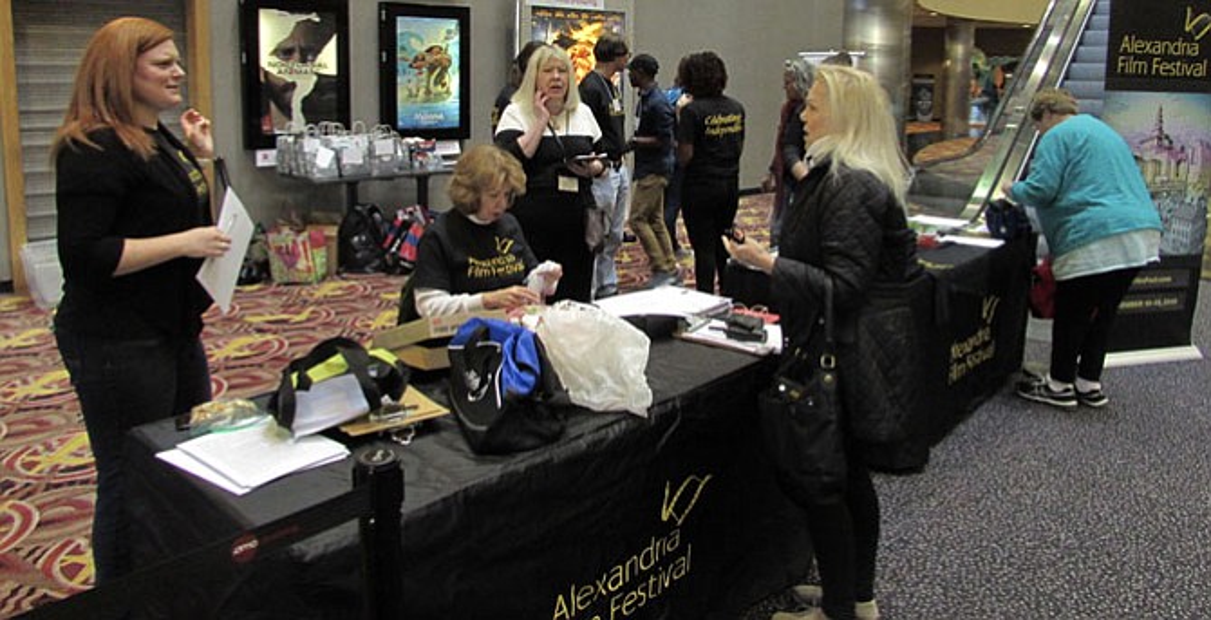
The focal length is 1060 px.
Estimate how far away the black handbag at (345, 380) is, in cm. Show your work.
Opposite edges: (270, 411), (395, 363)
Physical size ≈ 24.8 cm
Size in the image = √((395 - 270)² + (411 - 363)²) = 134 px
Depth = focal length · physical size / size in the image = 1060 · 24.8 / 134 = 196.2 cm
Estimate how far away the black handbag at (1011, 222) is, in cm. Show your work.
Opposite edges: (985, 220), (1030, 220)
Physical size ≈ 20.8 cm
Size in the image = 1030 - 985 = 45 px
Depth = focal length · physical size / size in the image = 1060 · 20.8 / 45 = 490.0 cm
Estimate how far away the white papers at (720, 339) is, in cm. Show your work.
Opposite edges: (680, 334), (782, 341)
Physical size ≈ 27.9 cm
Size in the image = √((782 - 680)² + (341 - 334)²) = 102 px
Depth = focal length · physical size / size in the image = 1060 · 27.9 / 102 = 289.9 cm
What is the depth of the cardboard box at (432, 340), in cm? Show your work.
Opposite edges: (373, 339), (509, 318)
Physical size ≈ 30.4 cm
Size in the image = √((509 - 373)² + (339 - 318)²) = 138 px
Depth = focal length · physical size / size in the image = 1060 · 30.4 / 138 = 233.5 cm
